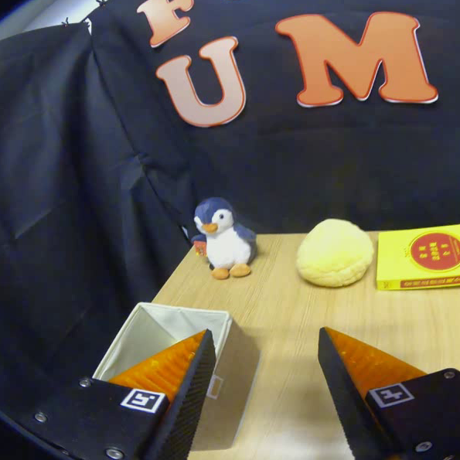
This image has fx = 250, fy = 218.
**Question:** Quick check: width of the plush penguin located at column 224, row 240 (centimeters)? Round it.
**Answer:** 12 centimeters

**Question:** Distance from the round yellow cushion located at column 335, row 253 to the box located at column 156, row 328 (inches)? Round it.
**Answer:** 16 inches

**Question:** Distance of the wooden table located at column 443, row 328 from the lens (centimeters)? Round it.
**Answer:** 36 centimeters

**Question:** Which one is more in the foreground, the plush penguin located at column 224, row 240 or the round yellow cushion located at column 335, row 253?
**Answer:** The round yellow cushion

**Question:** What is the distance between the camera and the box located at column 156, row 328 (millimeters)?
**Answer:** 428 millimeters

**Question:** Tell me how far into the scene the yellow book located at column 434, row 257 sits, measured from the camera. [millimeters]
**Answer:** 457 millimeters

